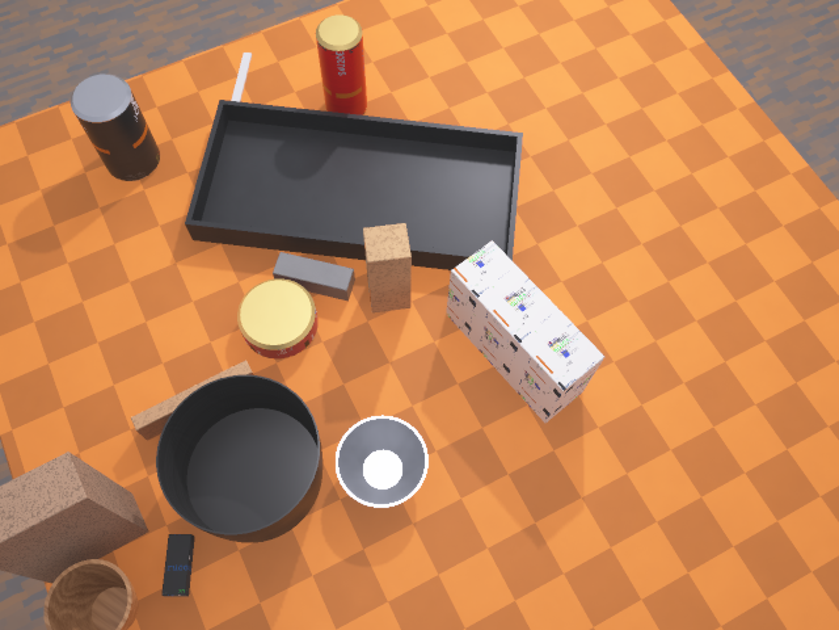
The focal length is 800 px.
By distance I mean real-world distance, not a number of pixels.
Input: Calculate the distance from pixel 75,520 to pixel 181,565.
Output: 137 mm
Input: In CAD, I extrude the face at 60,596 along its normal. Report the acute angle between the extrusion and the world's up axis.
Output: 80 degrees
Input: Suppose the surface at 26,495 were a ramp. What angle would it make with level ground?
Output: 0 degrees
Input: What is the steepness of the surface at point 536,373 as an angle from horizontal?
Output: 89 degrees
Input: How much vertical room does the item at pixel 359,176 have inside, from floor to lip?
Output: 31 mm
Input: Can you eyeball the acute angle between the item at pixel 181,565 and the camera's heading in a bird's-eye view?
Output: 3 degrees
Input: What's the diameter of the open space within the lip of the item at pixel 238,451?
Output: 148 mm
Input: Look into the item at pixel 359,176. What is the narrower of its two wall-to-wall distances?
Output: 165 mm
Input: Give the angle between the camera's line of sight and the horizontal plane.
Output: 66 degrees
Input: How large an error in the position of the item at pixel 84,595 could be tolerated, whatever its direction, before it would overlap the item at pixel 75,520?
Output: 14 mm
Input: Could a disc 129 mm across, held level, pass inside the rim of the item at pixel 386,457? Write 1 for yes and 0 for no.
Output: 0
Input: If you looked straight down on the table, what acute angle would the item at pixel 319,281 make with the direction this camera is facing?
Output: 78 degrees
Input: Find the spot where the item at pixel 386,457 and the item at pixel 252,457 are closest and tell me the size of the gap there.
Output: 12 mm
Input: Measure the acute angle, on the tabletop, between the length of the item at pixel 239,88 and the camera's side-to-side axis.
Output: 84 degrees
